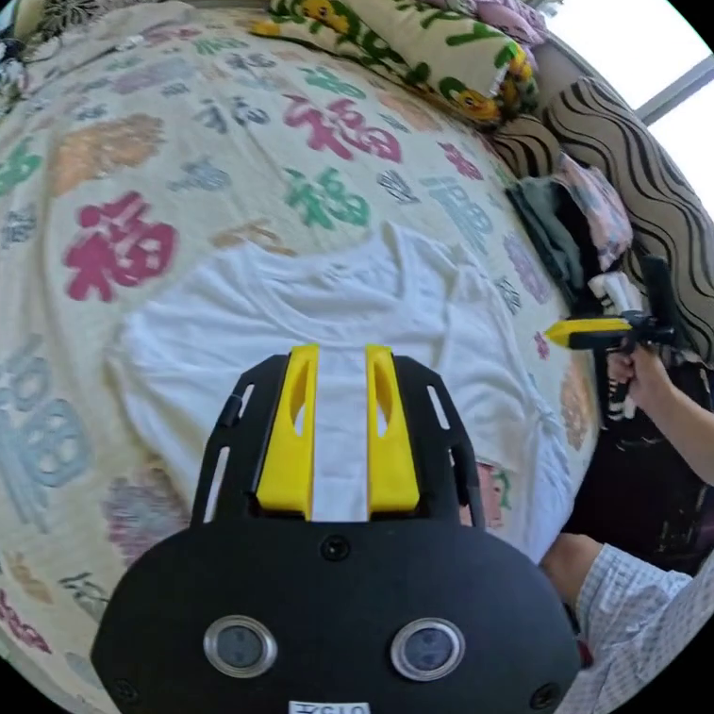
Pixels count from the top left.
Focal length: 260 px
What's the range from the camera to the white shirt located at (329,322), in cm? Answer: 27.5 centimetres
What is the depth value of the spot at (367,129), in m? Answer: 0.399 metres
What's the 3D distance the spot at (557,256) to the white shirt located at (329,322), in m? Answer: 0.651 metres
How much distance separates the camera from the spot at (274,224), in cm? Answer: 27.4 centimetres
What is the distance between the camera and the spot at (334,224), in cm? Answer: 30.5 centimetres
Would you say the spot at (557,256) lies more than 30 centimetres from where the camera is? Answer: yes
